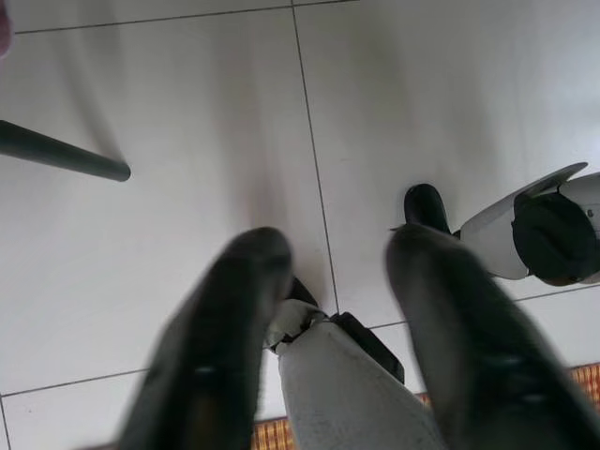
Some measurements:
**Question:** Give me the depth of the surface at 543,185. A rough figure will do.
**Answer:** around 36 cm

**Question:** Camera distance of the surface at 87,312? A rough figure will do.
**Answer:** around 61 cm

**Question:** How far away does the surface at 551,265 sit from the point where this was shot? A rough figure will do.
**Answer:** around 34 cm

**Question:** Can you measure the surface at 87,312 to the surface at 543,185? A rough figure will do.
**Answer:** around 66 cm

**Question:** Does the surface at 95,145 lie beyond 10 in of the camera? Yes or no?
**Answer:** yes

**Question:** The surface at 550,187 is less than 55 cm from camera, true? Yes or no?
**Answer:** yes

